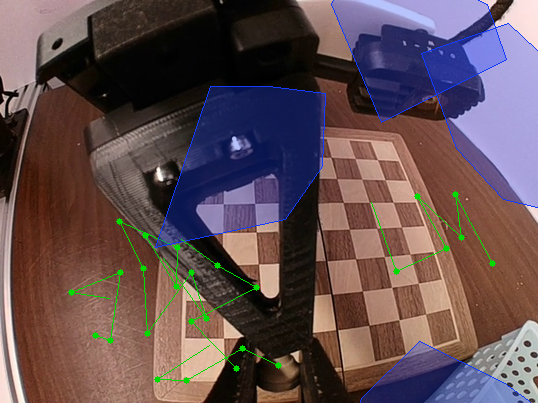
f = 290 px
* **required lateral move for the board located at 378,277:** right
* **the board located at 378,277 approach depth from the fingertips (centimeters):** 13
